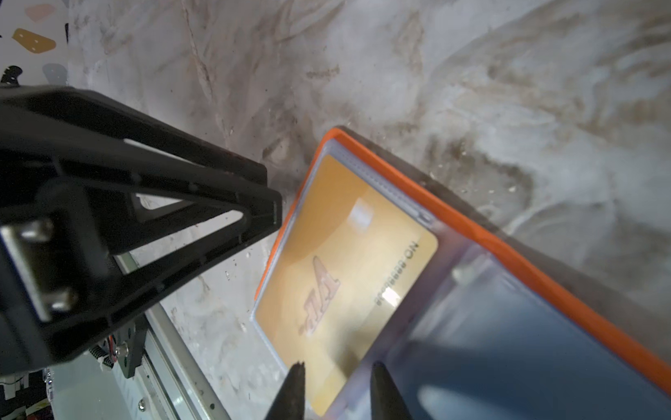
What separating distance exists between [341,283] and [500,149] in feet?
0.22

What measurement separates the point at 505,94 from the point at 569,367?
7.0 centimetres

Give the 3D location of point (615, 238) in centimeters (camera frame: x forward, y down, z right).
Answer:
(6.8, 0.7, 7.0)

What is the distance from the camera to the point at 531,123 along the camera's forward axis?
7.8 centimetres

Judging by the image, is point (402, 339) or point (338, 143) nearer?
point (402, 339)

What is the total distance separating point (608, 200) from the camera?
0.07m

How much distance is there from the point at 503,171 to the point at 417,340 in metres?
0.06

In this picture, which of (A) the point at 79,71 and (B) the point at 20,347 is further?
(A) the point at 79,71

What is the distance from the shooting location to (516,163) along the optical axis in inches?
3.15

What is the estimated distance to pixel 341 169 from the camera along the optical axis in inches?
4.05

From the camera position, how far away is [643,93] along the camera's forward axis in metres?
0.07

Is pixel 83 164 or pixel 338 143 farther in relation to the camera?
pixel 338 143

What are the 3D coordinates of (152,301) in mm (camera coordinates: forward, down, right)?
(92, 29, -61)

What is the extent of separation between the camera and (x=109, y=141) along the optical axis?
7.8 cm

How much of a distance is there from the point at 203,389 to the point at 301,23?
0.23 metres

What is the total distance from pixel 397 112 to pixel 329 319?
7.8cm

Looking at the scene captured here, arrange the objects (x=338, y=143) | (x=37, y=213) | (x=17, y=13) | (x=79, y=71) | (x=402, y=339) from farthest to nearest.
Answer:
(x=17, y=13)
(x=79, y=71)
(x=338, y=143)
(x=402, y=339)
(x=37, y=213)

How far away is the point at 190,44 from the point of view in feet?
0.61

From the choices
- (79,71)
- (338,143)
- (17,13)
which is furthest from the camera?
(17,13)

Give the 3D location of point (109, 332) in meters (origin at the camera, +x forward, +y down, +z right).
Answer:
(0.085, 0.036, -0.070)

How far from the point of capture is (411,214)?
0.09m

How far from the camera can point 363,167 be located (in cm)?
9.9

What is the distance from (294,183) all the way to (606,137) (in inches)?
4.29
